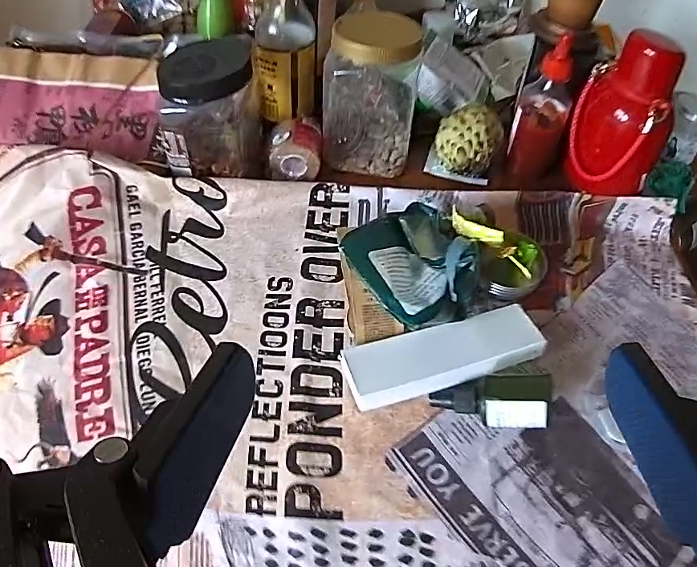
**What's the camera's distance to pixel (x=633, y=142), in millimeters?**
Depth: 403 millimeters.

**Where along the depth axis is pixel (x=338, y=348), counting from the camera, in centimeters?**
Somewhere near 39.8 centimeters.

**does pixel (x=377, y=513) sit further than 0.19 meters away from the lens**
yes

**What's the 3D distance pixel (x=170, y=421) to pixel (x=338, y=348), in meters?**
About 0.310 meters apart.

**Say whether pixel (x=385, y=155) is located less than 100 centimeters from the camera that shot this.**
yes

